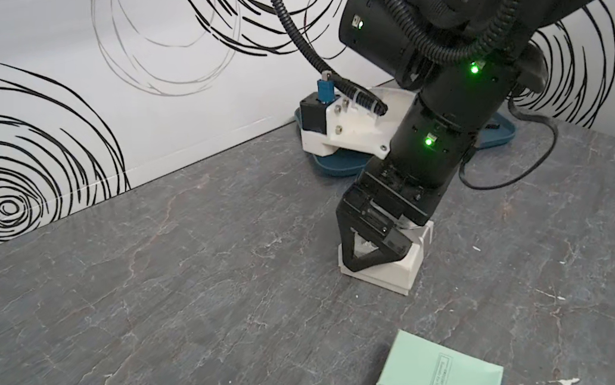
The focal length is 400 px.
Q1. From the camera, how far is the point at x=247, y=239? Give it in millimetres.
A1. 466

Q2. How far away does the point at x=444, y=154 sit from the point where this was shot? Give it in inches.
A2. 12.2

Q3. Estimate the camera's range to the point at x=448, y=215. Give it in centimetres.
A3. 47.1

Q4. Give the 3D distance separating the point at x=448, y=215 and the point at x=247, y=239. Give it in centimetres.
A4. 23.8

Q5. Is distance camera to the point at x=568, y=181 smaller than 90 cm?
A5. yes

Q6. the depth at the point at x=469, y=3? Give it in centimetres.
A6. 25.7

